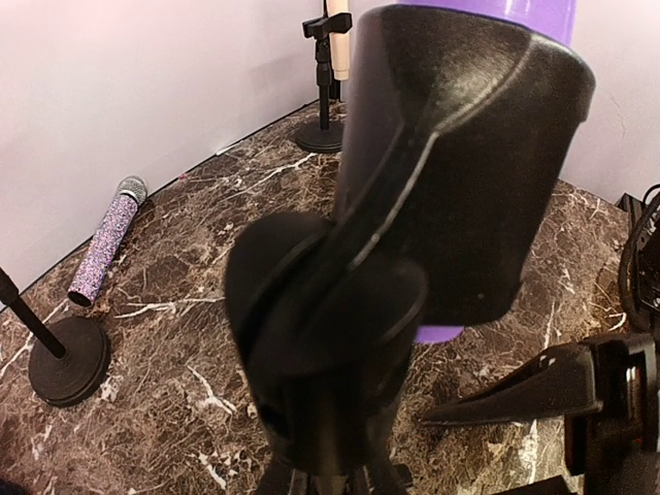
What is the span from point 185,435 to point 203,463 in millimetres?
32

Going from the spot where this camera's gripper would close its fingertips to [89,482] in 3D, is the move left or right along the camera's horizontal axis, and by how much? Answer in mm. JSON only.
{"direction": "left", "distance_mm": 220}

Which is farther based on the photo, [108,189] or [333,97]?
[333,97]

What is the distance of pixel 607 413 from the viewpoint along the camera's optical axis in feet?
0.31

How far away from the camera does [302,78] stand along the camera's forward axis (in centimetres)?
73.7

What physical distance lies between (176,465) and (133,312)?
0.19 metres

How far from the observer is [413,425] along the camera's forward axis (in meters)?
0.28

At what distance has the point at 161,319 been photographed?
14.40 inches

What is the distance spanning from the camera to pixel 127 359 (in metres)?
0.33

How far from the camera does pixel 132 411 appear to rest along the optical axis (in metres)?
0.29

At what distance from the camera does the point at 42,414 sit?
271 mm

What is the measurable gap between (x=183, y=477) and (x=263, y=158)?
50.0 cm

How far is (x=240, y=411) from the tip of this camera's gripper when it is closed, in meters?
0.23

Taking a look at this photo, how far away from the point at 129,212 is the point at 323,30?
0.40 meters

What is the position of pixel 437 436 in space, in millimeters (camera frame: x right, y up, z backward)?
(103, -165, -271)

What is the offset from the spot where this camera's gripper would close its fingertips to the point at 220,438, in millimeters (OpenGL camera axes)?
(-92, -114, -183)

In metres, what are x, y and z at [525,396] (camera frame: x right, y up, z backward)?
(0.080, -0.058, -0.115)

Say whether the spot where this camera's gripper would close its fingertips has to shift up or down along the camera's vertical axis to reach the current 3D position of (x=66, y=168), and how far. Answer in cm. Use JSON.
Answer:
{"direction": "up", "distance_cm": 17.0}

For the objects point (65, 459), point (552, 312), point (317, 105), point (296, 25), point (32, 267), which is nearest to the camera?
point (65, 459)

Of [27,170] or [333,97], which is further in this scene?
[333,97]

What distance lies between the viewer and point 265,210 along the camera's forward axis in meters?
0.49

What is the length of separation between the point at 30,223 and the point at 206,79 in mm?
373

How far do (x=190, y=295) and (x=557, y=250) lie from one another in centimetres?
49.0

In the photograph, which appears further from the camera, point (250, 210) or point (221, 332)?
point (250, 210)

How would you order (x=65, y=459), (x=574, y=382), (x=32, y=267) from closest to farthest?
(x=574, y=382) < (x=65, y=459) < (x=32, y=267)

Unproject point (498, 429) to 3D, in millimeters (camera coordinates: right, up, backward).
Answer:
(163, -166, -269)

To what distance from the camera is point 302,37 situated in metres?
0.68
